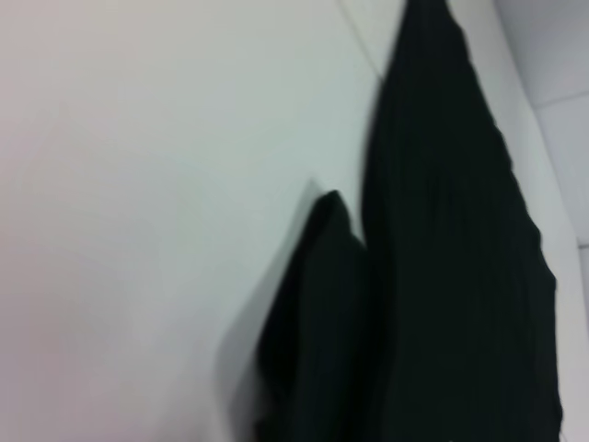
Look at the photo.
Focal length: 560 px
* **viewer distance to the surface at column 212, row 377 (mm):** 194
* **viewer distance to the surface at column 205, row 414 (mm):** 188
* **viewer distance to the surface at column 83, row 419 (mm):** 149
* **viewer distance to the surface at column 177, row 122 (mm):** 204
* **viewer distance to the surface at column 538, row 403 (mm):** 586
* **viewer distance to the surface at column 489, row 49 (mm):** 767
